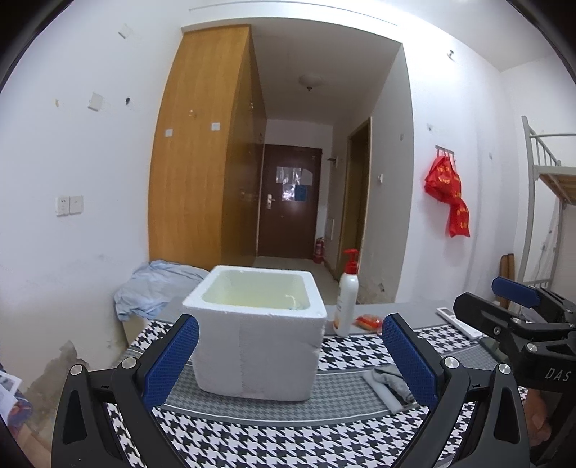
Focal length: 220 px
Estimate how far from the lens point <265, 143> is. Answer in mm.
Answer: Approximately 3656 millimetres
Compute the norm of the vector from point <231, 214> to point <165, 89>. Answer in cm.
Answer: Approximately 120.1 centimetres
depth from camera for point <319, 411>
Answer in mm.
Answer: Approximately 268 millimetres
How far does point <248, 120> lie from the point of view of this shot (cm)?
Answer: Approximately 188.1 centimetres
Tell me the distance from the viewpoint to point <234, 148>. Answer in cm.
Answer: Approximately 152.1 centimetres
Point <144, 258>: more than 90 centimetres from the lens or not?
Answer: Yes
